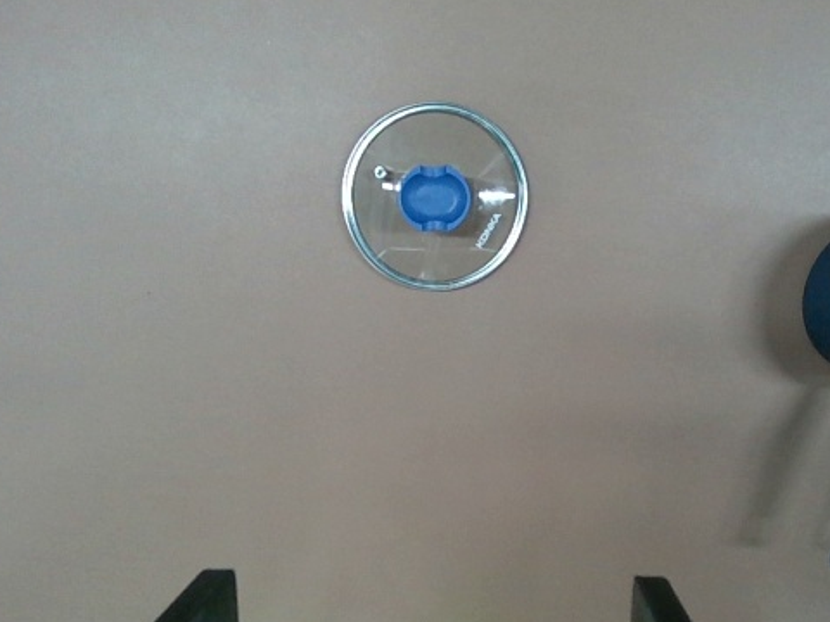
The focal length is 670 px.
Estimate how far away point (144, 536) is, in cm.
70.0
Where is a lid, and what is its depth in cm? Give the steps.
Position in the image: (434, 197)
Edges: (434, 104), (434, 289)
Size in the image = 289 - 104 = 185 px
Physical size ~ 17.0 cm
Depth = focal length * physical size / size in the image = 670 * 17.0 / 185 = 61.6 cm
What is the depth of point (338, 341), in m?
0.659
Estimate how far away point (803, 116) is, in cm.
62.4
